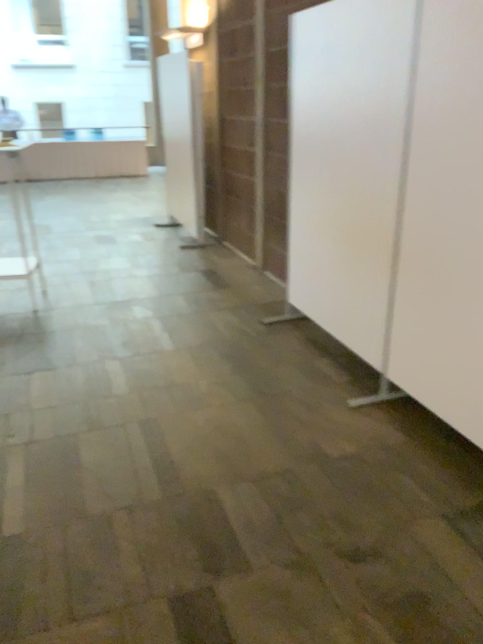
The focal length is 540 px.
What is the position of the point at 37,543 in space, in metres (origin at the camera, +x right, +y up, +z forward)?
(-0.74, -0.80, 1.95)

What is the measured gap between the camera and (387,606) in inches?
66.5

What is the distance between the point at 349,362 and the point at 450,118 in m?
1.53

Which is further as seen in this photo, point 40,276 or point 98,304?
point 40,276

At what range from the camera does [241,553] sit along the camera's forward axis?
190cm

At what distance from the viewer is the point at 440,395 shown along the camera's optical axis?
2391 millimetres

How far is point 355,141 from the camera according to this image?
9.09 ft

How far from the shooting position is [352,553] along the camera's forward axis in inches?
74.5

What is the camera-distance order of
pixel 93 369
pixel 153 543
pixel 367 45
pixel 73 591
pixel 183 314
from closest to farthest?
pixel 73 591 < pixel 153 543 < pixel 367 45 < pixel 93 369 < pixel 183 314

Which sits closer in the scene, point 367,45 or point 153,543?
point 153,543

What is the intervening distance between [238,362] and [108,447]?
3.48 ft

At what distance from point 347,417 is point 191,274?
103 inches

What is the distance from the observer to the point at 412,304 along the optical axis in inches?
98.4

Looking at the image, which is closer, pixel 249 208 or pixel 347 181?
pixel 347 181

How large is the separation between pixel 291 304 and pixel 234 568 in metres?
2.32

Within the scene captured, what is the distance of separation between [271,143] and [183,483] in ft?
10.1

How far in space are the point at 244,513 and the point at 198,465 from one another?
0.36 meters

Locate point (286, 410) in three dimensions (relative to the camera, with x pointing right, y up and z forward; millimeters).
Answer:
(227, -462, 2783)

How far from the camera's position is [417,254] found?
7.91ft

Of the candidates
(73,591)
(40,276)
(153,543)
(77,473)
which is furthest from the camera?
(40,276)

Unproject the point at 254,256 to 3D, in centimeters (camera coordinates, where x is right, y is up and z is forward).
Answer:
(11, 58, 497)

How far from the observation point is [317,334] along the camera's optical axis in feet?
11.8

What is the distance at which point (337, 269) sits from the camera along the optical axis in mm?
3139
